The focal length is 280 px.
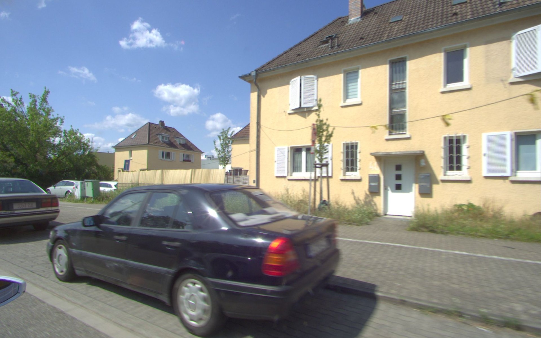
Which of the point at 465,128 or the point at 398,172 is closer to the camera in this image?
the point at 465,128

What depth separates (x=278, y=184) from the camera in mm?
12874

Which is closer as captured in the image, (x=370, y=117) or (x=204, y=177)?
(x=370, y=117)

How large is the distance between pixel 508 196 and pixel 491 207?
1.85 feet

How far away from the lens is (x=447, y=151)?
9.46 m

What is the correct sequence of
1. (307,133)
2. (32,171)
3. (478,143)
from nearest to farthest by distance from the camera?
(478,143)
(307,133)
(32,171)

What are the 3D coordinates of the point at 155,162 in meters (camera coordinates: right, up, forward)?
(-17.36, 1.75, 41.44)

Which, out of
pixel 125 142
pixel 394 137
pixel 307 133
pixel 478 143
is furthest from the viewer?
pixel 125 142

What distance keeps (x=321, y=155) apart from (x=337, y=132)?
82.2 inches

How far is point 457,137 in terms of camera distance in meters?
9.33

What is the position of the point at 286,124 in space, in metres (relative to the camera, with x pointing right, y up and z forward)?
(0.74, 2.20, 12.72)

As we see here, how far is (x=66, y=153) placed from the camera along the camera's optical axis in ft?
100

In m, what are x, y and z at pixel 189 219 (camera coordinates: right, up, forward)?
(-1.40, -0.75, 4.78)

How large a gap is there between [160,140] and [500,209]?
42836 mm

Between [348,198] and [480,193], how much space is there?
4256 millimetres

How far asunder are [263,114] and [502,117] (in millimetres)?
9065

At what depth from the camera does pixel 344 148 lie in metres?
11.4

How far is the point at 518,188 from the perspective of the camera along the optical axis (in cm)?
832

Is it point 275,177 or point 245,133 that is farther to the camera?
point 245,133

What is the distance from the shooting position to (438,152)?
9.47 meters

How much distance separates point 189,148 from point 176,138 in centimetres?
266

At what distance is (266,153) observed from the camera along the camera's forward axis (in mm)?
13285

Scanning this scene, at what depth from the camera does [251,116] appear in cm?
1382
